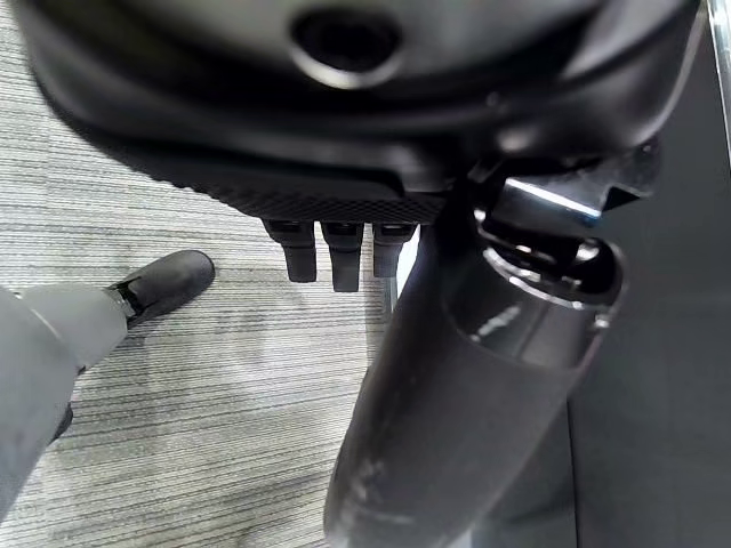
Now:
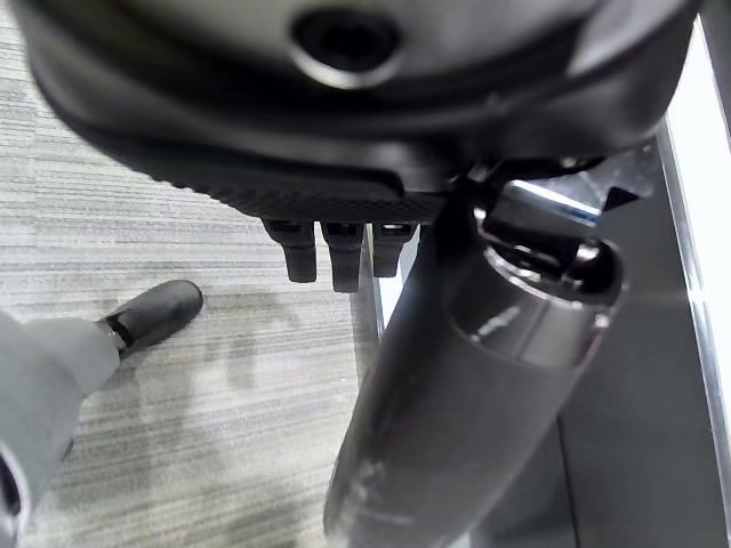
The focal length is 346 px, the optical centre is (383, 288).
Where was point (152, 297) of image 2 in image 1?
[163, 266]
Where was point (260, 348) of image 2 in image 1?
[271, 324]
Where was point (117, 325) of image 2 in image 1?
[127, 293]
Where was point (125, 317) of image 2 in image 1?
[135, 285]
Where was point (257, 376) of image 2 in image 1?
[266, 352]
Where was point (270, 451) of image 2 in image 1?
[275, 427]
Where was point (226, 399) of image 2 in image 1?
[235, 372]
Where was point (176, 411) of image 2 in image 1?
[184, 382]
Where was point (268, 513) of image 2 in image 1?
[272, 486]
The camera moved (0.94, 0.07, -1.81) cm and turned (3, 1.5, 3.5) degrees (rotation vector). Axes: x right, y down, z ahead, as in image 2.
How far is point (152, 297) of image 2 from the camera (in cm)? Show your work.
Match in image 1: (163, 266)
Lens distortion: small
Corrected for the turn = (163, 266) rotated by (-3, -1.5, -3.5) degrees = (150, 298)
Parallax in x = 150 − 152 = -2 px, too small to triangulate
Estimated depth ≈ 48.6 cm
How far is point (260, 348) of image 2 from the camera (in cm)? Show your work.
Match in image 1: (271, 324)
Lens distortion: small
Corrected for the turn = (271, 324) rotated by (-3, -1.5, -3.5) degrees = (263, 350)
Parallax in x = 263 − 260 = 3 px, too small to triangulate
Estimated depth ≈ 58.9 cm
